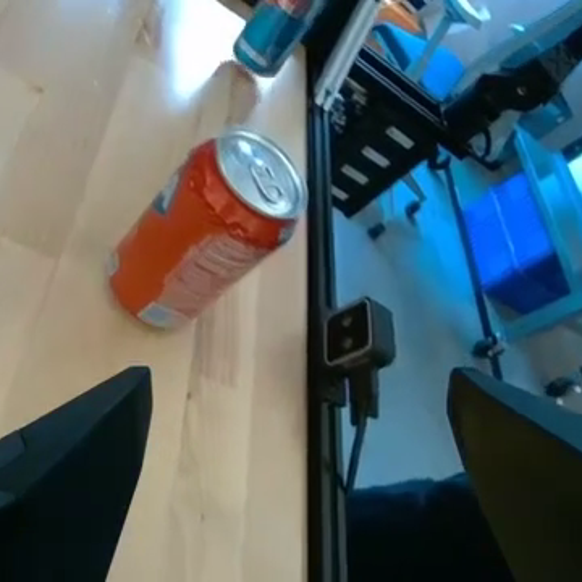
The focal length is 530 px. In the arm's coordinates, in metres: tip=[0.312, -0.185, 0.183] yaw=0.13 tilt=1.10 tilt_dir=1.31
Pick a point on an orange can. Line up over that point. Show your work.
Orange can: at (219, 219)
Spot straight below the gripper: (23, 535)
Gap right in the picture ≈ 0.025 m
Gap up in the picture ≈ 0.124 m
Picture right, in the arm's axes = (cos(yaw), sin(yaw)) = (cos(0.13), sin(0.13)) = (0.992, 0.130)
Picture up, in the arm's axes = (-sin(yaw), cos(yaw)) = (-0.130, 0.992)
Move = gap right × picture right + gap up × picture up = 0.025 × (0.992, 0.130) + 0.124 × (-0.130, 0.992) = (0.009, 0.126) m
New position = tip + move = (0.312, -0.185) + (0.009, 0.126) = (0.321, -0.059) m
Distance to move = √(0.009² + 0.126²) = 0.126 m
Already lined up (within 0.02 m)? 0.126 ≥ 0.02, so no
